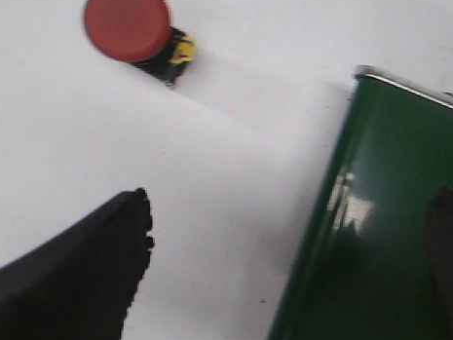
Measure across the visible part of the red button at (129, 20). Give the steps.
Actual span: about 3.7 cm
Edges: (84, 20), (169, 20)
Span in the image = 169 - 84 = 85 px
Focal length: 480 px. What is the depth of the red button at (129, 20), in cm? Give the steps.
Depth = focal length * actual span / span in the image = 480 * 3.7 / 85 = 20.9 cm
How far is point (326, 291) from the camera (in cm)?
21.1
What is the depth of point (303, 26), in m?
0.298
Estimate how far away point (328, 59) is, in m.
0.297
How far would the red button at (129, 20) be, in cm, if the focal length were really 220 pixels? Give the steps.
Depth = focal length * actual span / span in the image = 220 * 3.7 / 85 = 9.6 cm
